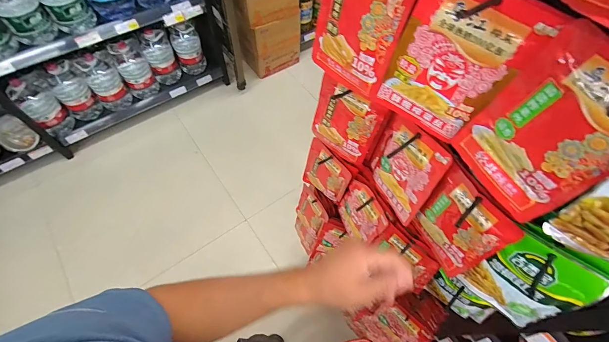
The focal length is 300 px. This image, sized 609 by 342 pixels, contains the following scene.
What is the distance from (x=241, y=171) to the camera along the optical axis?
7.229 ft

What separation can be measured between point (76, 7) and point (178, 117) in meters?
0.727

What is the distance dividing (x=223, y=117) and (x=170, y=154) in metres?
0.430

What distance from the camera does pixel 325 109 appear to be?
496 millimetres

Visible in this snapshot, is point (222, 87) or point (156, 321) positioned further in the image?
point (222, 87)

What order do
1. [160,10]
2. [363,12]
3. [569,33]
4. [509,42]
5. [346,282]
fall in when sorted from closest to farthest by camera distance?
[569,33] → [509,42] → [363,12] → [346,282] → [160,10]

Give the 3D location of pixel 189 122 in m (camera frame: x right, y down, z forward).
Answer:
(-0.711, -0.305, 1.837)

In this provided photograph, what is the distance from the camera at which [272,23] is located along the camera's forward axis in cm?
161.8

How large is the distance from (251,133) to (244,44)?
0.643 m

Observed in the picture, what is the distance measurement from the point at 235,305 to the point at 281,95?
1768 mm

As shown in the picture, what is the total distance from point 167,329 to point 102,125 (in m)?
1.607

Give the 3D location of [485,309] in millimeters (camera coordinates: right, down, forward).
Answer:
(318, 243, 523)

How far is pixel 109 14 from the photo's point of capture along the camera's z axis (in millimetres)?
1281

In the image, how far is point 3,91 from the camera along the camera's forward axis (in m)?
1.208

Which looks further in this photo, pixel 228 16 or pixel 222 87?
pixel 222 87

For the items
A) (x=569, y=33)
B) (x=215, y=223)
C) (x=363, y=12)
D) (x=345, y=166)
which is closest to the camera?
(x=569, y=33)

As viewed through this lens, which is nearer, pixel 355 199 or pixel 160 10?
pixel 355 199

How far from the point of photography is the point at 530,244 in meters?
0.332

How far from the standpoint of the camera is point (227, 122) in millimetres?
1967

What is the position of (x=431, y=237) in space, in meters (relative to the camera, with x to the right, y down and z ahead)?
(0.196, 0.102, 0.459)

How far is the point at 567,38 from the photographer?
225 millimetres

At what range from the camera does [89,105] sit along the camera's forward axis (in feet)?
4.860

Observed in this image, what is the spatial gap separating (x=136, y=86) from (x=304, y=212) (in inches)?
50.83
